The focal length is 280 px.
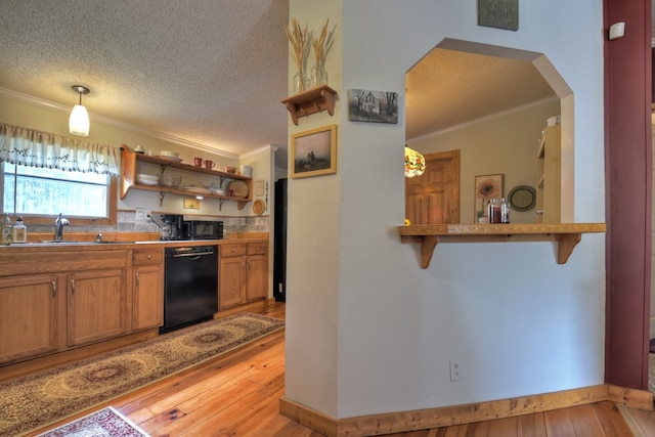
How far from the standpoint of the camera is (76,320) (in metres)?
2.22

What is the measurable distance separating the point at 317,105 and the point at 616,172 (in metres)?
1.82

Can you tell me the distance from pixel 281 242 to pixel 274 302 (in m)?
0.87

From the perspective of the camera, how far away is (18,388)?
1806 millimetres

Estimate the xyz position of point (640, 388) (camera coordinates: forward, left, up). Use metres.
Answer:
(1.62, -1.79, -0.97)

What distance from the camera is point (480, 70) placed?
87.6 inches

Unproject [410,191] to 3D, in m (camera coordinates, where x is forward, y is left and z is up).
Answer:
(3.85, -1.14, 0.36)

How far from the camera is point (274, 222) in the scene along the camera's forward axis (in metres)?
4.25

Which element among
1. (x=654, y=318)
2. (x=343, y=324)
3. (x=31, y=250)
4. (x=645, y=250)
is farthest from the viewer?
(x=654, y=318)

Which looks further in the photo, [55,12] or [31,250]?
[31,250]

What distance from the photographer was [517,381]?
1557 millimetres

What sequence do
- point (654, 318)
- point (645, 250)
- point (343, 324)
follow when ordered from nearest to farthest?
point (343, 324)
point (645, 250)
point (654, 318)

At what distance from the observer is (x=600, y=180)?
1683 millimetres

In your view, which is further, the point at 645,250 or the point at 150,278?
the point at 150,278

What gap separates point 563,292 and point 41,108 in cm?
432

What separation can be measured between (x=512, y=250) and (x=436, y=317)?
57 centimetres

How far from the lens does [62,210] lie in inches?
107

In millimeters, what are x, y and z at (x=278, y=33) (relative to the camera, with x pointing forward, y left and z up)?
(1790, 309, 1176)

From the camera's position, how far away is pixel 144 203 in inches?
130

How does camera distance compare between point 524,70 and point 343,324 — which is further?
point 524,70

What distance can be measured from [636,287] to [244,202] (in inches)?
162

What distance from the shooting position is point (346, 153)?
140cm

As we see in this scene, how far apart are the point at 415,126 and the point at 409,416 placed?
3.01 m
